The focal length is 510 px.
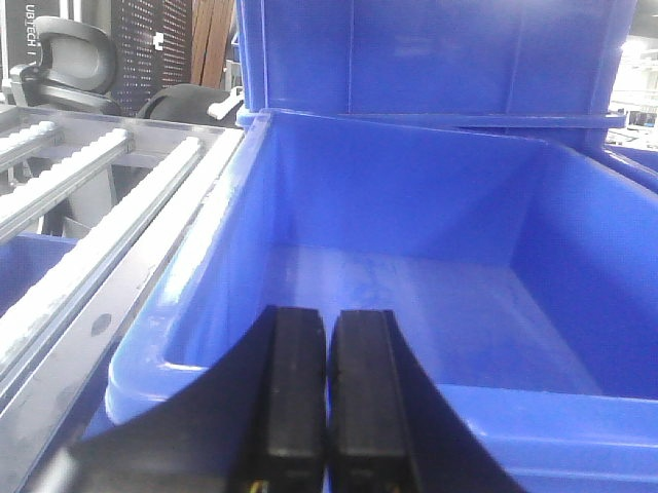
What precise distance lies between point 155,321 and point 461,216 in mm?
485

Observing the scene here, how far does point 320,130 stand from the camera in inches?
23.04

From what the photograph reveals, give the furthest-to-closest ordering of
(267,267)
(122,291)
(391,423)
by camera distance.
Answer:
(267,267) → (122,291) → (391,423)

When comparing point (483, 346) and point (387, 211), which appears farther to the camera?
point (387, 211)

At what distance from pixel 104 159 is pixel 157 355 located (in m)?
0.850

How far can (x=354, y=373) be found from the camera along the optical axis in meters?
0.089

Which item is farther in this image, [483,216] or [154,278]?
[483,216]

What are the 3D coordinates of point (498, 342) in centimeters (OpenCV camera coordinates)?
(17.3, 11.4, 48.9)

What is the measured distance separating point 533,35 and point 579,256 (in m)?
0.251

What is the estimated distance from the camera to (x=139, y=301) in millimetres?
458

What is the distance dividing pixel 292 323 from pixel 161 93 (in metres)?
1.438

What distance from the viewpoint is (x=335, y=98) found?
59.7cm

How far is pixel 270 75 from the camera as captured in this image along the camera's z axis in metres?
0.588

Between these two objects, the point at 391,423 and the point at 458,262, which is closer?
the point at 391,423

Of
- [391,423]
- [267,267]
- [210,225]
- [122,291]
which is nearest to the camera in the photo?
[391,423]

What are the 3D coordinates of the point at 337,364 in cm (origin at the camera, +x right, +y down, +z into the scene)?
(0.4, 2.6, 9.3)

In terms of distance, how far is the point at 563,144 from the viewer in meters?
0.604

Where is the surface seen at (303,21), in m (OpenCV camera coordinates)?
(-0.014, -0.223, 0.562)

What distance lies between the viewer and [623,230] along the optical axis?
0.431 m

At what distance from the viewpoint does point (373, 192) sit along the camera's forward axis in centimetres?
61.1

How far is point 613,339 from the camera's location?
0.429 metres

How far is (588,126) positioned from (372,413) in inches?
24.40

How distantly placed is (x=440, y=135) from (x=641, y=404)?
1.440 ft
